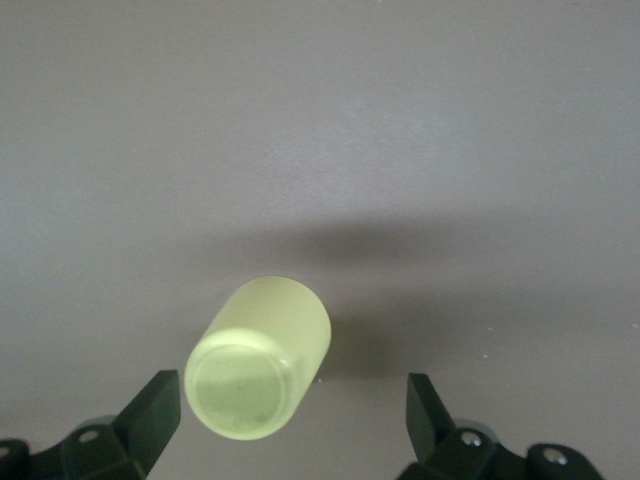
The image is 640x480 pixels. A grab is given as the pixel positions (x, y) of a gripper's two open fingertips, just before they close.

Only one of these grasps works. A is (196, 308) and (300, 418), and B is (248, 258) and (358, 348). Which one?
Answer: A

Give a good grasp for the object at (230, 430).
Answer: [[196, 312], [323, 394]]

